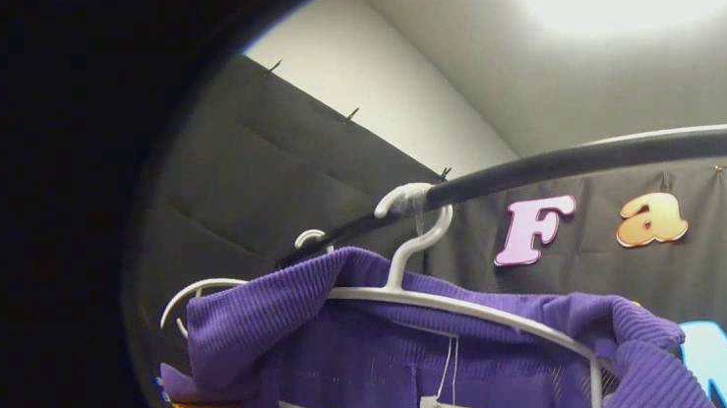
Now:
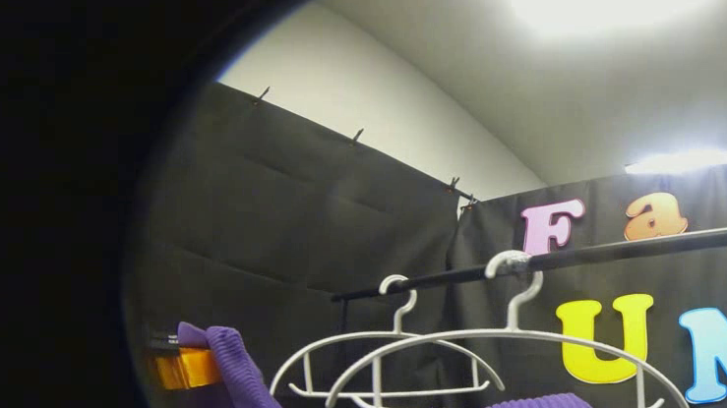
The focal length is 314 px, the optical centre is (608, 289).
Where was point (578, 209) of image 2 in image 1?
[569, 206]
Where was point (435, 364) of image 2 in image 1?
hidden
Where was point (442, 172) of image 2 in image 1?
[434, 161]
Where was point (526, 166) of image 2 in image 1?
hidden
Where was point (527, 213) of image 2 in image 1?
[515, 207]
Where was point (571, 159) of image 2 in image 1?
hidden
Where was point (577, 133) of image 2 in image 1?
[583, 136]
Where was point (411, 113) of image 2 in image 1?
[413, 101]
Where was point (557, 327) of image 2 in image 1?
hidden
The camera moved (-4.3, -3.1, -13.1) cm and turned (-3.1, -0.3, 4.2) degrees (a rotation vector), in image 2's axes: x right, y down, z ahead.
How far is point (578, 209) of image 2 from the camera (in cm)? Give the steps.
Match in image 1: (569, 206)
Lens distortion: too large to triangulate
Depth ≈ 123.4 cm
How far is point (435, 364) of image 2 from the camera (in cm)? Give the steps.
Match in image 1: hidden, so can't triangulate
Depth ≈ 100.9 cm
